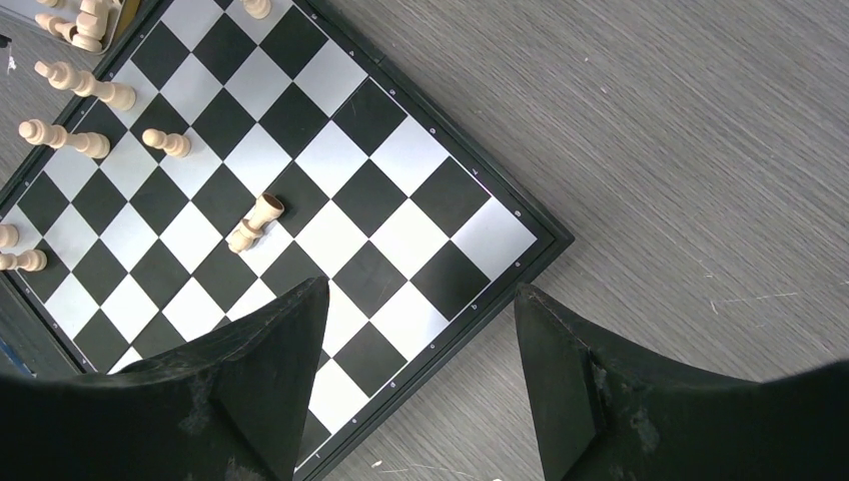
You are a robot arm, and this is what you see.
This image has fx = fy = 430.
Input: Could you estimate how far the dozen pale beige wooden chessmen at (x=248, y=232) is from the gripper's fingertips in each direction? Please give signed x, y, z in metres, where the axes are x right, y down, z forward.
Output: (-0.109, -0.022, 0.122)
